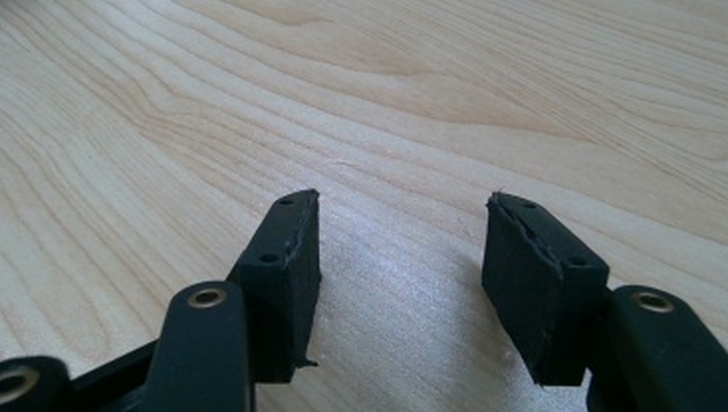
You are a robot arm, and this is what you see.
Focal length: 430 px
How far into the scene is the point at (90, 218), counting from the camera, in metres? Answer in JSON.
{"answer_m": 0.118}

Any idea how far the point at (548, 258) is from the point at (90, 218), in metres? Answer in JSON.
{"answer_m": 0.116}

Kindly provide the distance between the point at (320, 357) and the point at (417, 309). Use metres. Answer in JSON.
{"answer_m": 0.026}

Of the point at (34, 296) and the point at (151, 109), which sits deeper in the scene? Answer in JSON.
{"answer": "point at (151, 109)"}

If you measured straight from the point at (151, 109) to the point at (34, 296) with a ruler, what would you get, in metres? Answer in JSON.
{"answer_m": 0.067}

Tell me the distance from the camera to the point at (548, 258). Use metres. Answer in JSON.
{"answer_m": 0.070}

